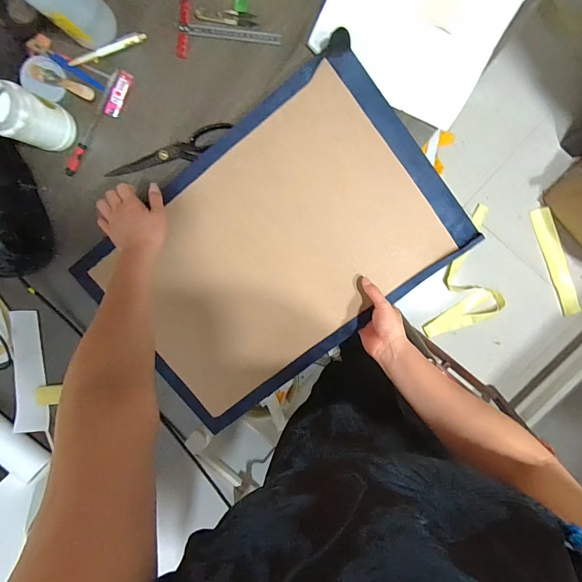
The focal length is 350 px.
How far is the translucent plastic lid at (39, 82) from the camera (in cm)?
58.6
